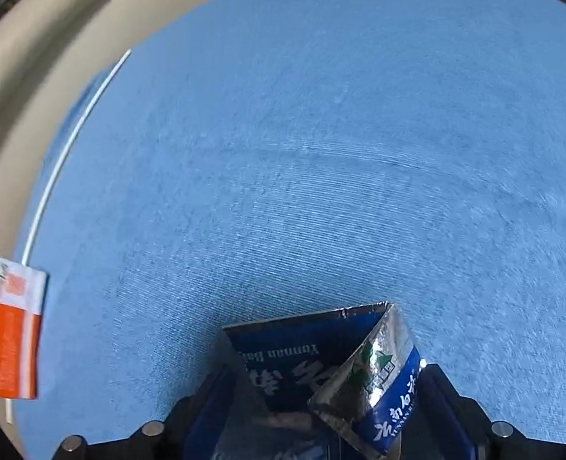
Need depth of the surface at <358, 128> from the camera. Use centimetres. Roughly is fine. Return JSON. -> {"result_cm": 18}
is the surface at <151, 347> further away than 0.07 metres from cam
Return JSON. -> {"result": true}
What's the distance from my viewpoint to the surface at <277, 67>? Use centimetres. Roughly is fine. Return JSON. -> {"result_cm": 24}
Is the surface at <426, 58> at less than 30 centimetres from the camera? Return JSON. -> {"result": true}
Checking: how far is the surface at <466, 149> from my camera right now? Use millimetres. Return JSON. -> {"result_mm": 152}
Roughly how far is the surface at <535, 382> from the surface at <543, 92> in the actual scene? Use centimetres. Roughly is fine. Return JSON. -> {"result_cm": 20}
